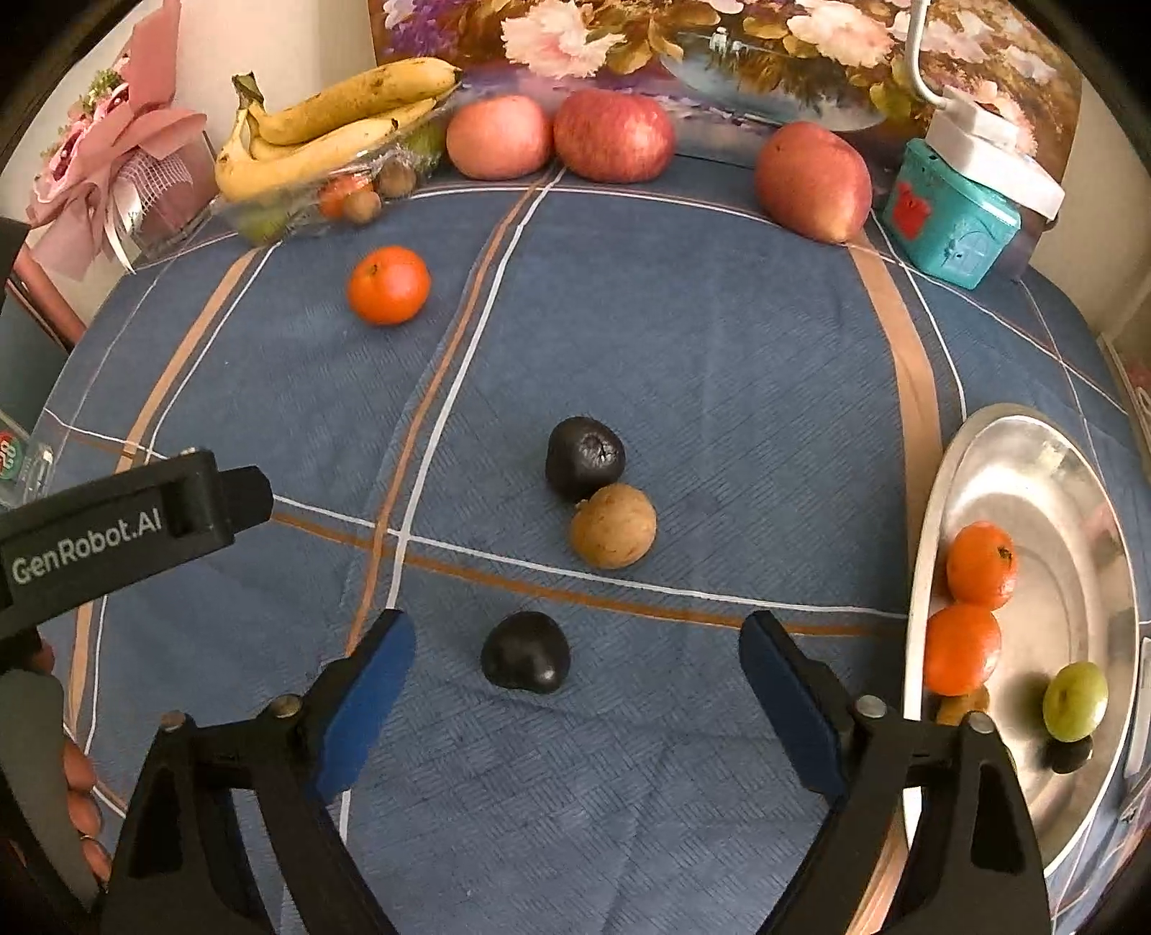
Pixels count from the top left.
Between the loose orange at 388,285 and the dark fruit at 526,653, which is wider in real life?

loose orange

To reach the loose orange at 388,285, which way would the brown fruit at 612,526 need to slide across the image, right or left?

left

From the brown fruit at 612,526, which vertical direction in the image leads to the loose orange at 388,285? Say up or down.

up

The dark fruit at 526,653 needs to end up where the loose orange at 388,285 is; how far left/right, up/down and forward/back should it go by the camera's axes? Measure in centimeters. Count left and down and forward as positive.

[+6.8, -13.5, +5.1]

